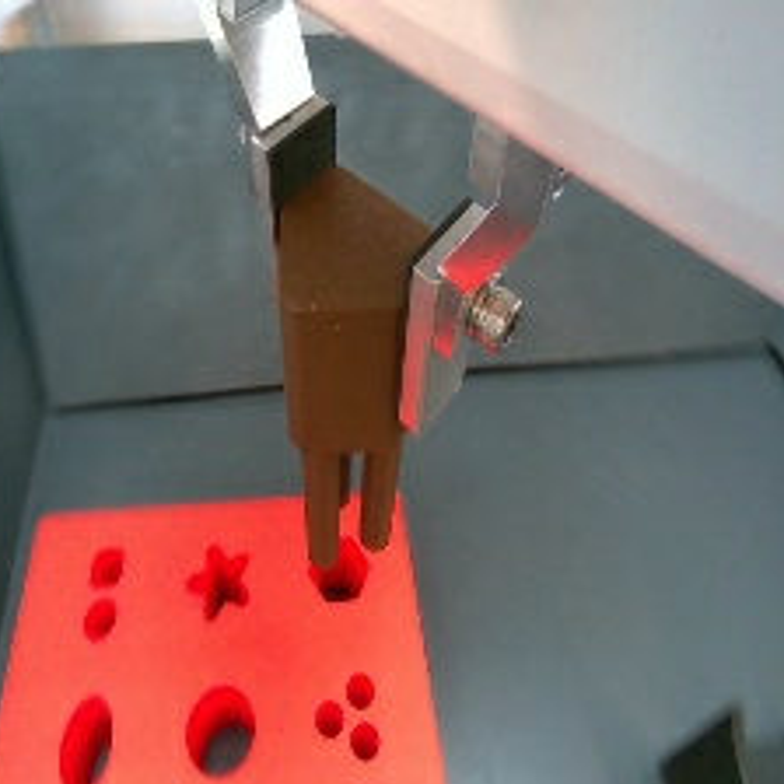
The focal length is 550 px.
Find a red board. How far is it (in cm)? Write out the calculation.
Position in the image: (145, 642)
Endpoints: (1, 698), (428, 698)
Apparent size = 428 − 1 = 427 px
Physical size ≈ 22.6 cm
Distance = focal length × physical size / apparent size = 550 × 22.6 / 427 = 29.1 cm
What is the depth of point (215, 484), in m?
0.415
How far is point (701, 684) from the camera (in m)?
0.349
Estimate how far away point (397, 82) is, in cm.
43.0
